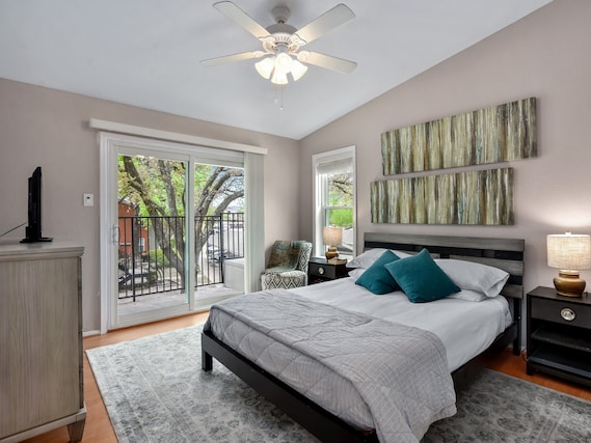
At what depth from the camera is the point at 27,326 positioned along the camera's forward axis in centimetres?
168

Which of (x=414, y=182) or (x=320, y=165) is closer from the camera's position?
(x=414, y=182)

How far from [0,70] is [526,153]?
4600 millimetres

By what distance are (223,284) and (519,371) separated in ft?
11.9

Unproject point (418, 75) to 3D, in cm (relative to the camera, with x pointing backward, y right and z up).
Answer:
(-358, 136, 163)

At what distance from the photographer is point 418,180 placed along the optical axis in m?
3.56

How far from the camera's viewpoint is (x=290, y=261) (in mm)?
4638

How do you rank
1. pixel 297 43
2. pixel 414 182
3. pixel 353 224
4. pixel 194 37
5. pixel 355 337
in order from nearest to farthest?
pixel 355 337
pixel 297 43
pixel 194 37
pixel 414 182
pixel 353 224

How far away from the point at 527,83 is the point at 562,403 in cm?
253

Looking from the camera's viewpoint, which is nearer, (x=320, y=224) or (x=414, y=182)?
(x=414, y=182)

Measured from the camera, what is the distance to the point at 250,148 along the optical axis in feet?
14.5

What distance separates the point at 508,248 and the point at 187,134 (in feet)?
11.9

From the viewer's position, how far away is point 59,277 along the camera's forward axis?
1766 millimetres

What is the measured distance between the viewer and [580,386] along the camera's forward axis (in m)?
2.30

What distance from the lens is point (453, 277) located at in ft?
9.15

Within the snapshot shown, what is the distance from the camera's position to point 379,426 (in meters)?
1.31

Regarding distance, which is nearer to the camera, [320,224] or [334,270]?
[334,270]

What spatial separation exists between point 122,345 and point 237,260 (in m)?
1.92

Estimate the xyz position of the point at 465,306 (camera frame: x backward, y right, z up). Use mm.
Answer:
(-2376, 1259, -628)

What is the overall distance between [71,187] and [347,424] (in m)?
3.29

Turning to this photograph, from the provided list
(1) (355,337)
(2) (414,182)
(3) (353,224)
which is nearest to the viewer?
(1) (355,337)

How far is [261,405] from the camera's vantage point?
6.96 ft

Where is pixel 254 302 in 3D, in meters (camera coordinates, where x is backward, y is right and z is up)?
(-2.50, -0.31, -0.62)
